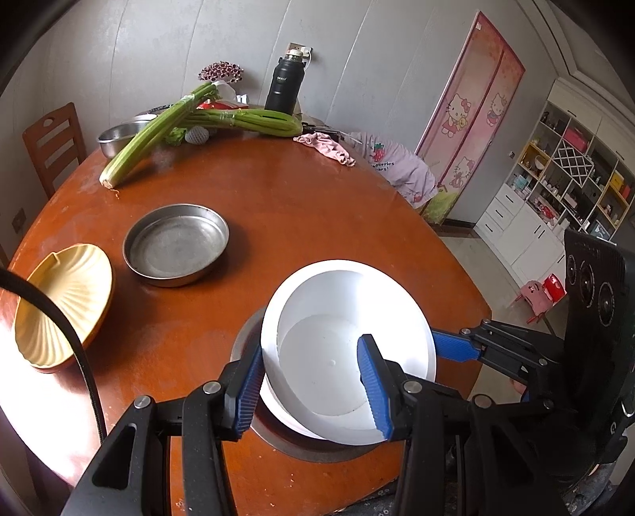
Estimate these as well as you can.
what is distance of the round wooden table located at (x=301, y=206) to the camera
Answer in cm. It's roughly 40.4 cm from the lens.
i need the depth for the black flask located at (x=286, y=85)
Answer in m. The depth is 0.591 m.
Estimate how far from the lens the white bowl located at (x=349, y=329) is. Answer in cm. Roughly 17.4 cm.
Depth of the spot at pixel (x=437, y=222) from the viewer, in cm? Its depth is about 229.9 cm.
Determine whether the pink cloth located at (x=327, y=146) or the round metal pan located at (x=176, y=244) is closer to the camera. Pretty sure it's the round metal pan.
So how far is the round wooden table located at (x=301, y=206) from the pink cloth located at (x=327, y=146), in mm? Best guess: 331 mm.
